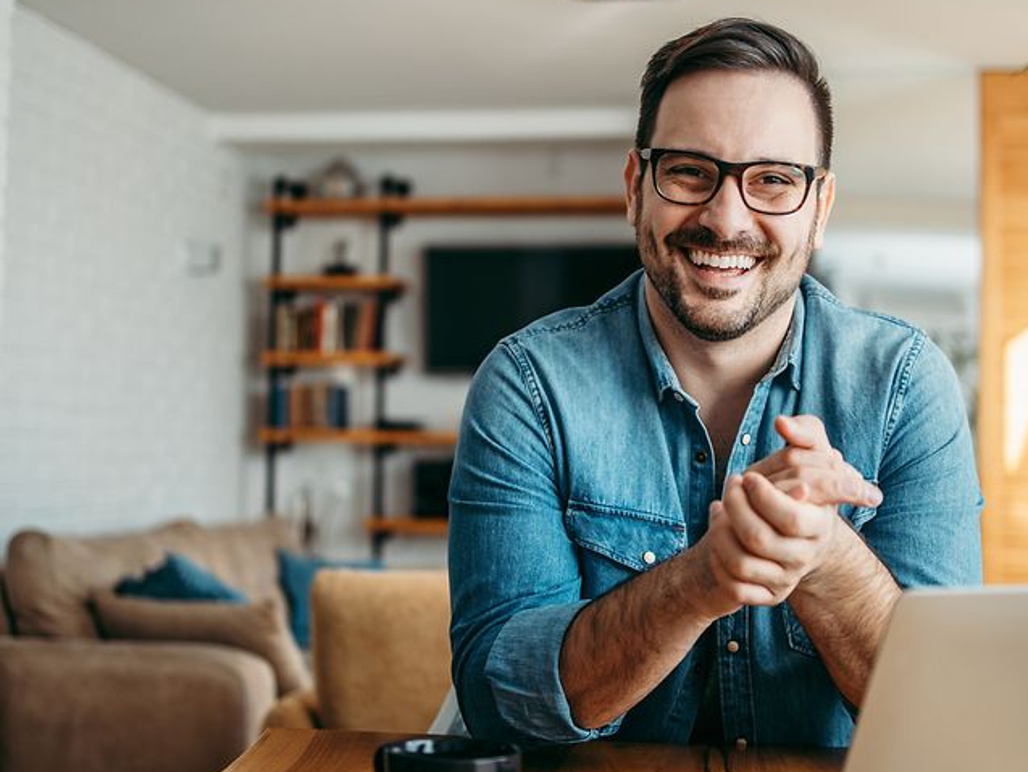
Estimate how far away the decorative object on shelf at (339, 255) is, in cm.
620.3
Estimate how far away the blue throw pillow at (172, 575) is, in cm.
363.7
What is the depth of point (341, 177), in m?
6.086
